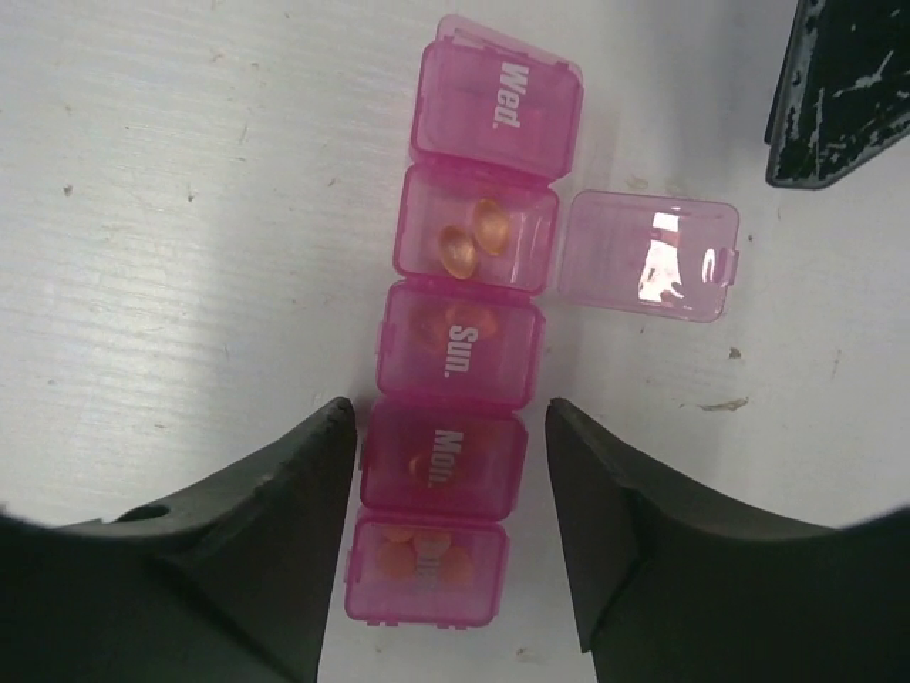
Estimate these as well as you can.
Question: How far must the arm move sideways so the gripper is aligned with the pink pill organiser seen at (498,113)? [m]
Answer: 0.011 m to the right

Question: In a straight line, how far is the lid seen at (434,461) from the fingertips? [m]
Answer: 0.018 m

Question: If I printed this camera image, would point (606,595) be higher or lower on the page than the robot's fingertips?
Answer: lower

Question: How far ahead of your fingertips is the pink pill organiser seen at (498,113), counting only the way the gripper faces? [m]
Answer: 0.043 m

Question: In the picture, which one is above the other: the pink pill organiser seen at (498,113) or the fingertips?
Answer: the pink pill organiser seen at (498,113)

